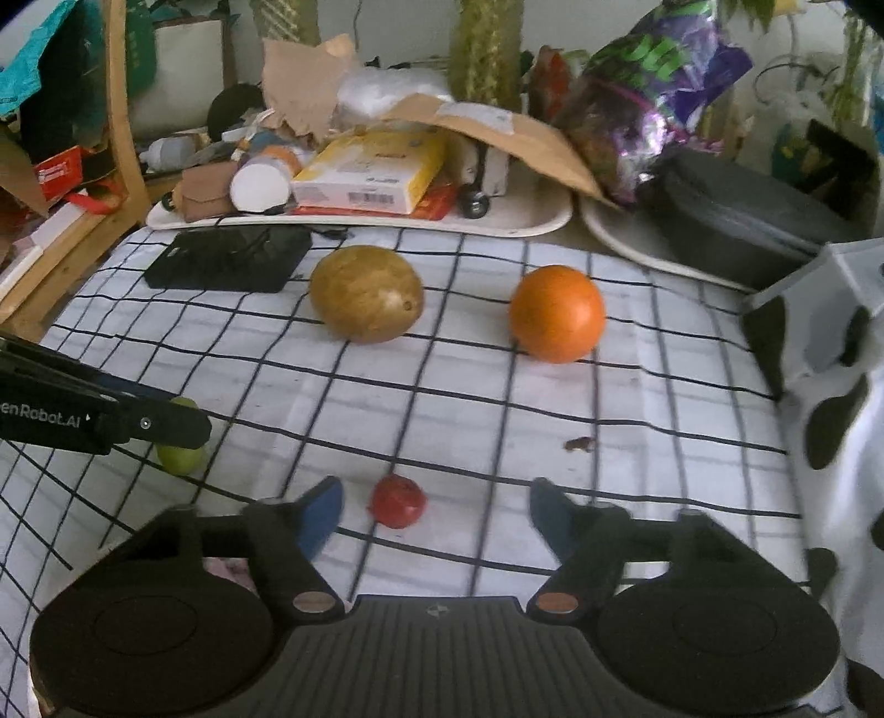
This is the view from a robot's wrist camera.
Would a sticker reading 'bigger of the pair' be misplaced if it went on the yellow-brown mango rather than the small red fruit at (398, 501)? No
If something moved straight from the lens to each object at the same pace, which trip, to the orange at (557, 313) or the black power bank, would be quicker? The orange
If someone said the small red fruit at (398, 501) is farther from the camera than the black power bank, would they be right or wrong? Wrong
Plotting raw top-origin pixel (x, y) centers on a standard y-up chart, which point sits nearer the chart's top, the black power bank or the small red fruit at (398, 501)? The small red fruit
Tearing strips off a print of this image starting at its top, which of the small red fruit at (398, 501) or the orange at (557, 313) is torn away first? The orange
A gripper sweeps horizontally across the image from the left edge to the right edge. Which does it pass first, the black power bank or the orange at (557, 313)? The black power bank
